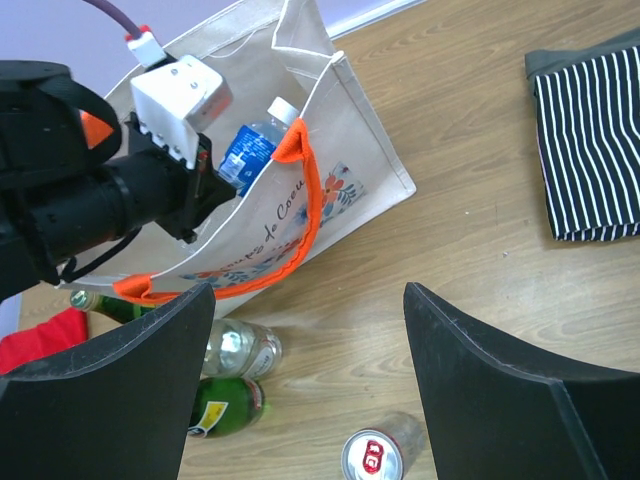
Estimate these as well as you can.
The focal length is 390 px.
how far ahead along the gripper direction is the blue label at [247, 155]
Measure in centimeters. ~26.0 cm.
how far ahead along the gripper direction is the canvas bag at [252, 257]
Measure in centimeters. ~15.4 cm.
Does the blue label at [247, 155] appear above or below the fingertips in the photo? Above.
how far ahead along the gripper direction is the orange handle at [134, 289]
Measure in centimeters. ~9.8 cm.
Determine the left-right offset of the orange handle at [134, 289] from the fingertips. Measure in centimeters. Left by 14.9 cm.
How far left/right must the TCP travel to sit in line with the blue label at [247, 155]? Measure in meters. Left by 0.072 m.
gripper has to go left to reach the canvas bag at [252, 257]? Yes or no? Yes.
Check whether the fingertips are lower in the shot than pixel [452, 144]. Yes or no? Yes.
